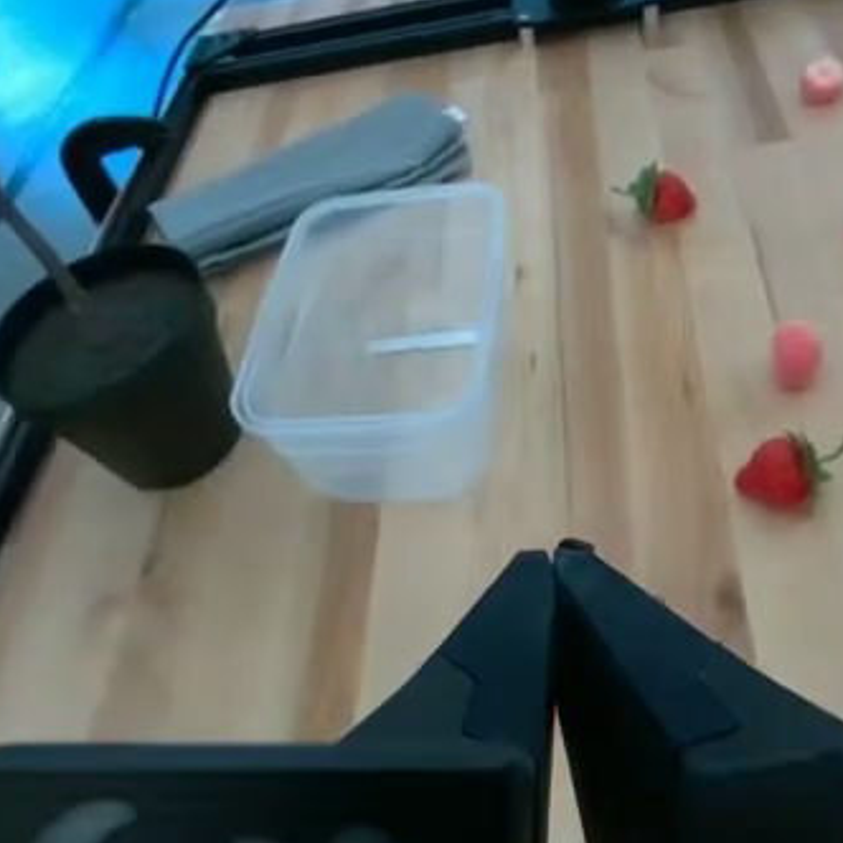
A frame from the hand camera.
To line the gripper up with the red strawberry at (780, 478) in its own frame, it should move 0.131 metres to the right and 0.089 metres down.
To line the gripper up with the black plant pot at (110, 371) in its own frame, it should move 0.195 metres to the left and 0.055 metres down.
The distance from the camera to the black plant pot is 0.418 metres.
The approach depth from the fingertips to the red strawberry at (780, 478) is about 0.251 metres.
